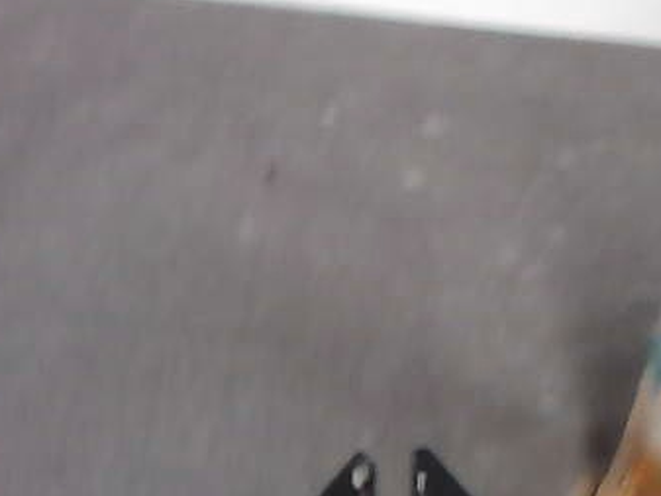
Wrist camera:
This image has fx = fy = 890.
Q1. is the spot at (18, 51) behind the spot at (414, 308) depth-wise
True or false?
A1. True

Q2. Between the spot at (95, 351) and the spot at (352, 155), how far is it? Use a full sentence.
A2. The distance of the spot at (352, 155) from the spot at (95, 351) is about 20.3 centimetres.

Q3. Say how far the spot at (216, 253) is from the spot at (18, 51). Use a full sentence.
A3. The 3D distance between the spot at (216, 253) and the spot at (18, 51) comes to 24.7 centimetres.

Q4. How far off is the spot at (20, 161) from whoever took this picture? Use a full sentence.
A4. The distance between the lens and the spot at (20, 161) is 45.4 centimetres.

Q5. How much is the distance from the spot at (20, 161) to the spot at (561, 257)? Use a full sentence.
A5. Between the spot at (20, 161) and the spot at (561, 257), the distance is 27.0 centimetres.

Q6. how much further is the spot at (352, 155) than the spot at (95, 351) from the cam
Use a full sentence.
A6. Relative to the spot at (95, 351), the spot at (352, 155) is further back by 15.2 centimetres.

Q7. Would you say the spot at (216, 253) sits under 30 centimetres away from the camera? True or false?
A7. False

